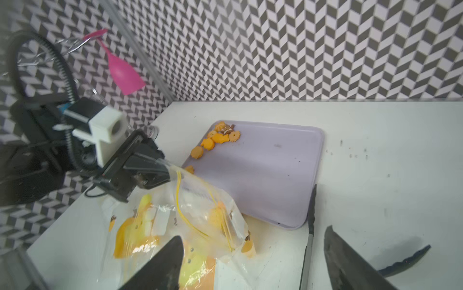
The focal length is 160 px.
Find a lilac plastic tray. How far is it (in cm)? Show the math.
Location: (264, 167)
Edges: (203, 155), (314, 181)
Apparent span = √((314 − 203)² + (181 − 155)²) = 114 px
Actual span ≈ 31.2 cm
Distance from the camera = focal length × actual span ÷ apparent span = 160 × 31.2 ÷ 114 = 43.8 cm
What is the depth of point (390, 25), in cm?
35.6
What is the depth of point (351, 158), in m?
0.369
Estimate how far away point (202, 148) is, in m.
0.518
